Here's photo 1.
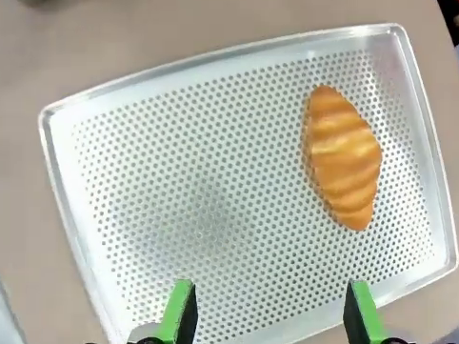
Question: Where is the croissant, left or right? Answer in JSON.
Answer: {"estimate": "right"}

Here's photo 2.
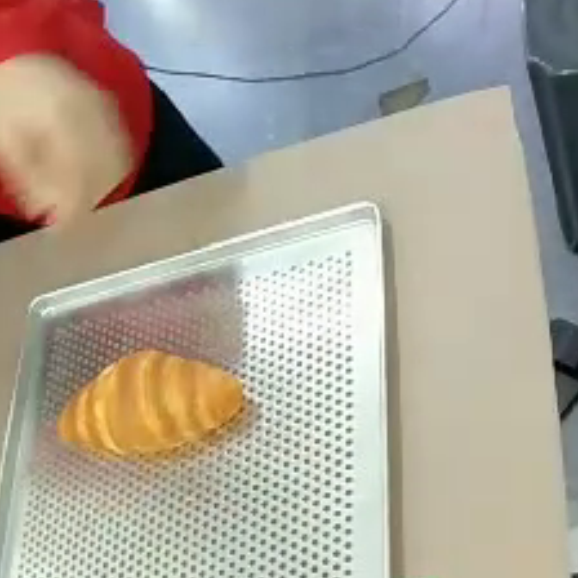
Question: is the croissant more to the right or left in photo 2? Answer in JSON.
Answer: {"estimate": "left"}

